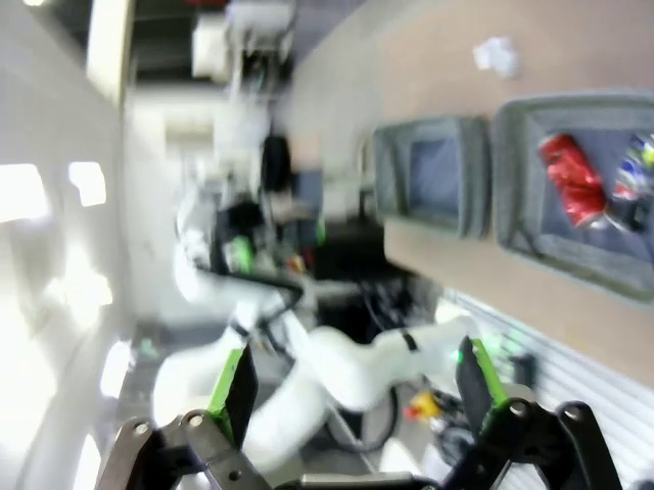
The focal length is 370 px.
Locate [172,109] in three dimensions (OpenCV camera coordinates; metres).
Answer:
(-2.442, -2.317, 5.348)

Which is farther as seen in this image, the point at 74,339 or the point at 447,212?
the point at 74,339

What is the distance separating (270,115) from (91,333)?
443.6 centimetres

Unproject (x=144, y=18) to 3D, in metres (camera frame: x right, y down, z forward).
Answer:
(-2.893, -3.783, 4.658)

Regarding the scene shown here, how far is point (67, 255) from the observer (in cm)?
284.9

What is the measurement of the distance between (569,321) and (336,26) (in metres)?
3.656

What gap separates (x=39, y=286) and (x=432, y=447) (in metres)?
2.706

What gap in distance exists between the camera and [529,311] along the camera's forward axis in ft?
1.770

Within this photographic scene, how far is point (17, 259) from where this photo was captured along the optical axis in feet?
6.159

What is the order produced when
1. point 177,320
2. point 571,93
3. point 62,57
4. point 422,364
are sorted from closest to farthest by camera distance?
point 571,93 → point 422,364 → point 62,57 → point 177,320

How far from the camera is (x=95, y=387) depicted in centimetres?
301.3

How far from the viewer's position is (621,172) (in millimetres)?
323

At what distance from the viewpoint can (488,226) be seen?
61.8 cm

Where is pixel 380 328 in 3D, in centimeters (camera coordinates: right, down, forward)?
(42.5, 56.4, 282.2)

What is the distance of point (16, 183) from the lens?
1.913 m

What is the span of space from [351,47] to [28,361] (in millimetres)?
3548

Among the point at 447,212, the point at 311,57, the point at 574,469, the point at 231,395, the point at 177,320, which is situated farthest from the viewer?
the point at 177,320

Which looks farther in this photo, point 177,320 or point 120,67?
point 177,320

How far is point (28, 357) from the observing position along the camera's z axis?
1813 millimetres

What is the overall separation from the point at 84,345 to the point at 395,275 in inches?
113.62

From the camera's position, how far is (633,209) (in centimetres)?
31.6

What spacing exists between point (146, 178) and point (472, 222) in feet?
19.226

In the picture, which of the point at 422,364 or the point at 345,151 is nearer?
the point at 422,364
